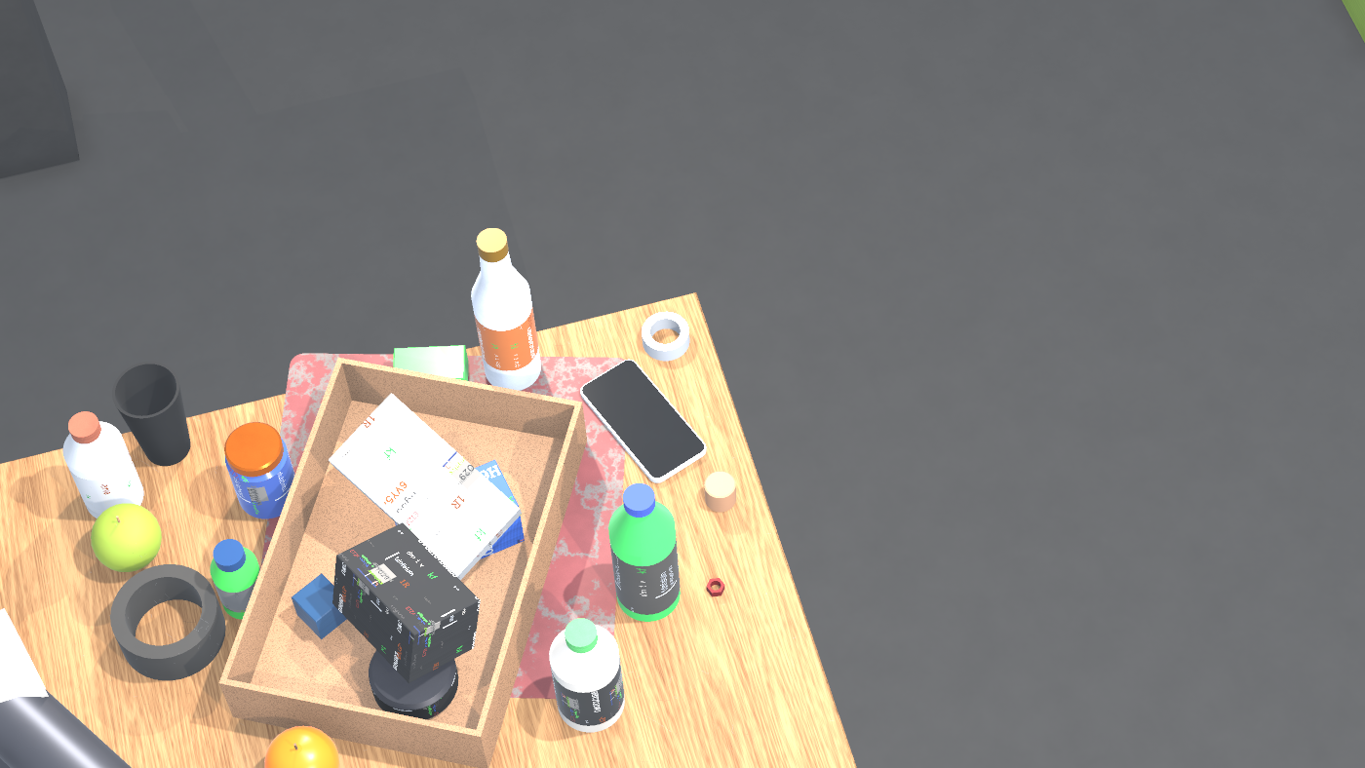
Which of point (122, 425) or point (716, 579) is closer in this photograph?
point (716, 579)

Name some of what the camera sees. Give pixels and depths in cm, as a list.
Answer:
- cylinder (720, 491): 266.1 cm

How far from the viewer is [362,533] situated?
105.59 inches

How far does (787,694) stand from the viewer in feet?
8.435

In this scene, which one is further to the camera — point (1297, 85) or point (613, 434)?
point (1297, 85)

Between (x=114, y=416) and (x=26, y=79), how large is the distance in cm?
50.2

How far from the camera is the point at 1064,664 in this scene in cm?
340.9

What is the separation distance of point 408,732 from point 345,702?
0.333 feet

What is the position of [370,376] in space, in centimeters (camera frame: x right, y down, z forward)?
(-32.2, -0.8, 271.8)

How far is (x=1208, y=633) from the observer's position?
3.425 metres

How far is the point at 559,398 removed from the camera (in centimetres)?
267.6

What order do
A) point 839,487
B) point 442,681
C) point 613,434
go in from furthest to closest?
point 839,487 → point 613,434 → point 442,681

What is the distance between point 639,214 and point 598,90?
242 millimetres

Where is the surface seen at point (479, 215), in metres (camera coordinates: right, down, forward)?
(-0.295, -0.244, 3.832)

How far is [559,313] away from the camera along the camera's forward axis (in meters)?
3.734

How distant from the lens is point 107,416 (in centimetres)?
366.8

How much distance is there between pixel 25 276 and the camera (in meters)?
3.803

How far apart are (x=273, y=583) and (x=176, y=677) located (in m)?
0.132
